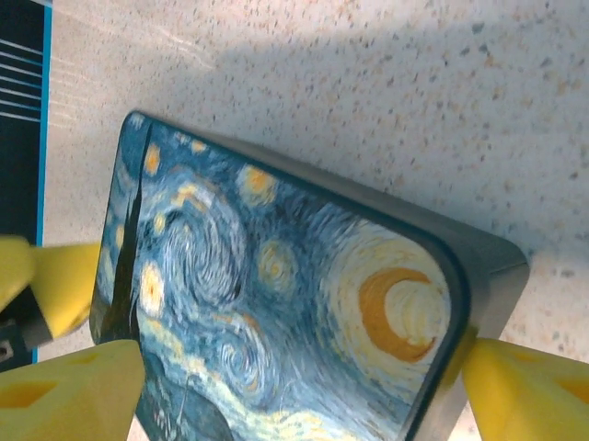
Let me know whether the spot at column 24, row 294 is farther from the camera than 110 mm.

Yep.

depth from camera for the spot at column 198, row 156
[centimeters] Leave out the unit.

13

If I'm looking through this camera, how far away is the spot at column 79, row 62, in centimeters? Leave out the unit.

45

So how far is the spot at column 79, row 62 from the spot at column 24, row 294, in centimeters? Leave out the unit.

37

